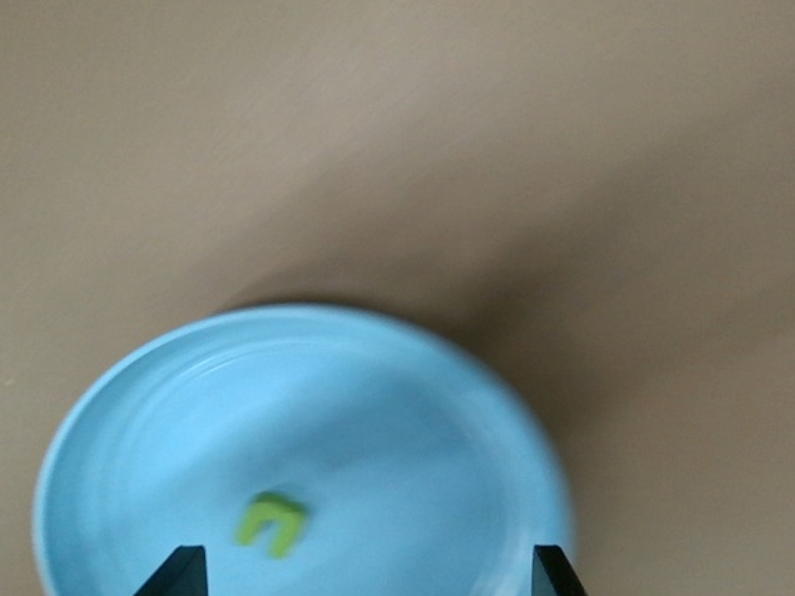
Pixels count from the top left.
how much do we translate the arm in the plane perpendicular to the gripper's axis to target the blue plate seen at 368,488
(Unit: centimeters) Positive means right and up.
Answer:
-0.5, +0.3
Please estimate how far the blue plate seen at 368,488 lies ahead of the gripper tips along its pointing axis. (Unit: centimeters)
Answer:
5.2
